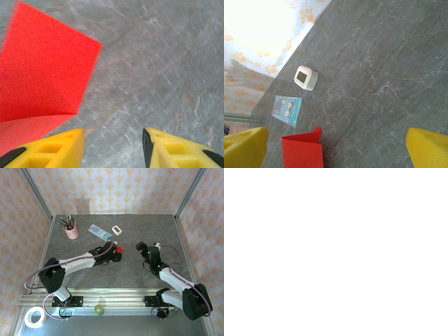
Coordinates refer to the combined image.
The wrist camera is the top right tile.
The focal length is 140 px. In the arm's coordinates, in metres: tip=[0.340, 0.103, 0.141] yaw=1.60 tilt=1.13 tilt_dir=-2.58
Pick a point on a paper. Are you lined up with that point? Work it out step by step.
Paper: pixel (302, 154)
Going straight down, the gripper lands at: (411, 139)
Offset right in the picture ≈ -0.169 m
Offset up in the picture ≈ -0.019 m
Picture right, in the arm's axes = (cos(yaw), sin(yaw)) = (cos(1.60), sin(1.60)) = (-0.029, 1.000)
Picture up, in the arm's axes = (-sin(yaw), cos(yaw)) = (-1.000, -0.029)
Move = offset right × picture right + offset up × picture up = -0.169 × (-0.029, 1.000) + (-0.019) × (-1.000, -0.029) = (0.024, -0.168) m
Target = tip + move = (0.340, 0.103) + (0.024, -0.168) = (0.364, -0.065) m
Distance to move = √(0.024² + (-0.168)²) = 0.170 m
Lined up (within 0.02 m)? 0.170 ≥ 0.02, so no
